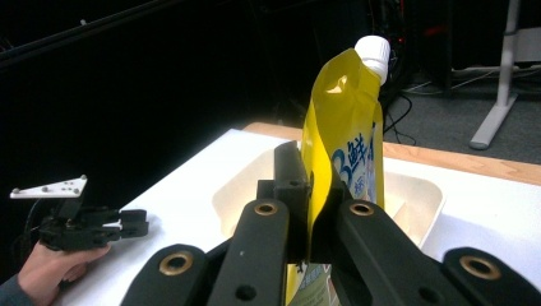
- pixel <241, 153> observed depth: 0.605 m
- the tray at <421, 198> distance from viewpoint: 0.274 m
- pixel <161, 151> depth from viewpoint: 1.185 m
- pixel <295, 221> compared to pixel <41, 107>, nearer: pixel <295, 221>
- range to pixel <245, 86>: 1.480 m
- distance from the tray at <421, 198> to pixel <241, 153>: 0.395 m
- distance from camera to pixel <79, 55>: 0.937 m
